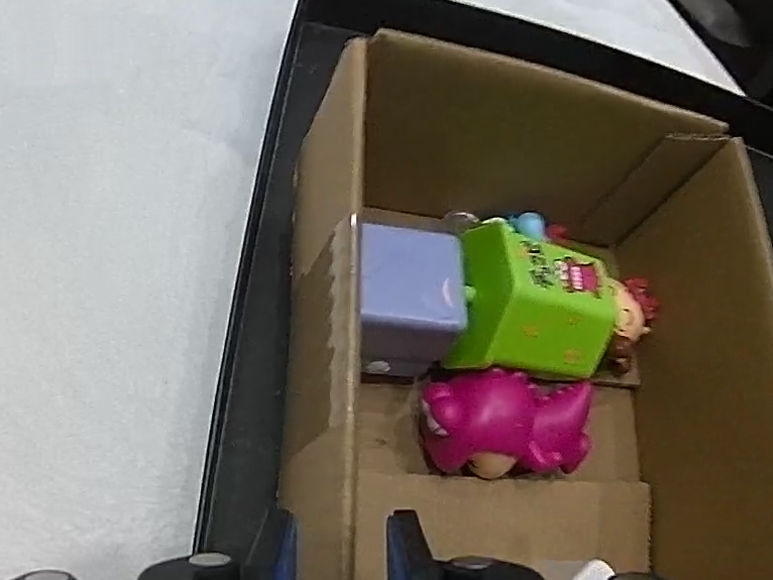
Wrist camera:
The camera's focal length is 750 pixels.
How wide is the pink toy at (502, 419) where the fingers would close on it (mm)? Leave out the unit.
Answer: 37
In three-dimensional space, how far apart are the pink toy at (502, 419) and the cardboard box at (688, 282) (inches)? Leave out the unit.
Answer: 3.8
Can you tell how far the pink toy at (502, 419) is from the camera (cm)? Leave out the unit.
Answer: 24.7
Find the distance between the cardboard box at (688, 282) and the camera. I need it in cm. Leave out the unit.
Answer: 26.8
